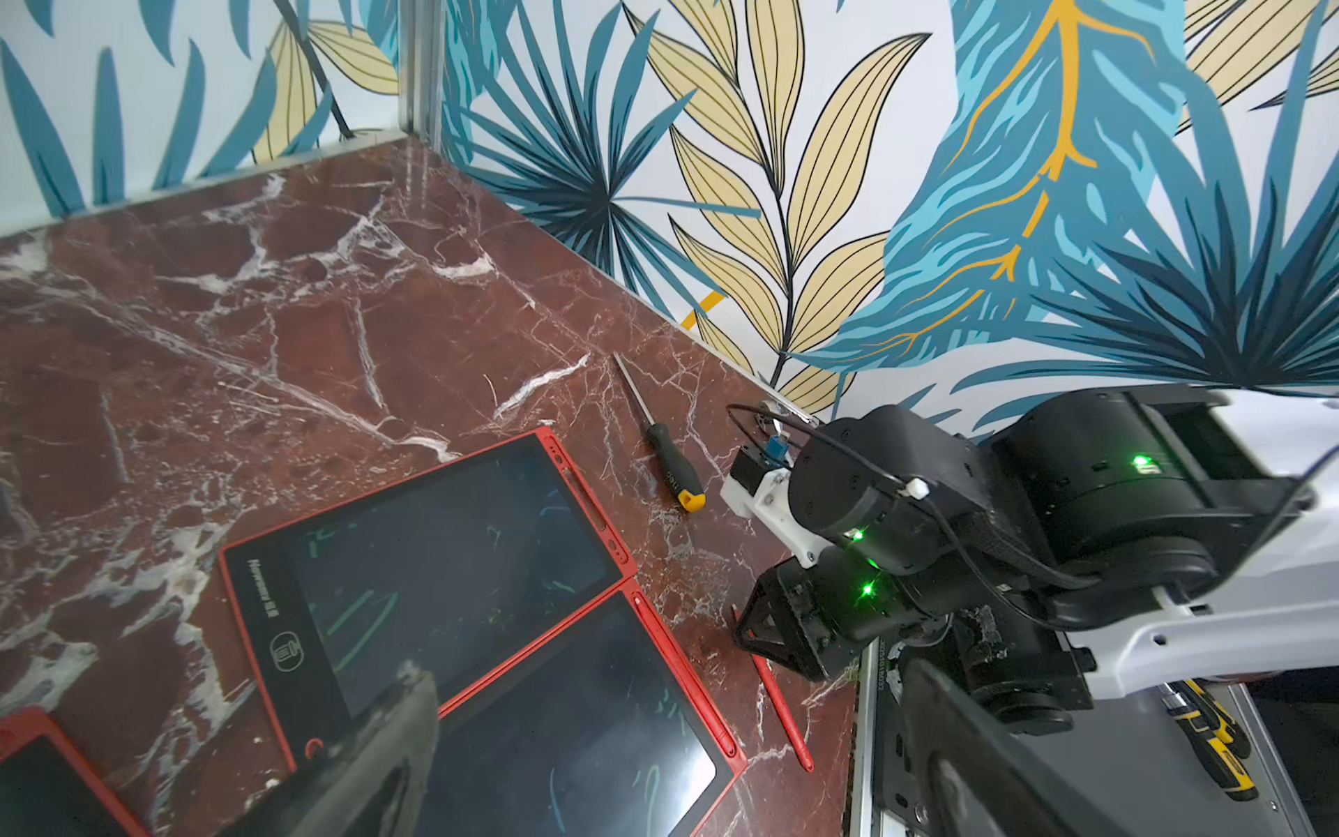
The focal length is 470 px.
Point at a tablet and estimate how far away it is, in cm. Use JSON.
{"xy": [448, 568], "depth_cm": 32.0}
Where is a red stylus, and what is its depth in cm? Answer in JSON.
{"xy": [792, 725], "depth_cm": 35.6}
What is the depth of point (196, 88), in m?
0.41
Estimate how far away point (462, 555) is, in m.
0.33
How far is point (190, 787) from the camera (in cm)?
22.2
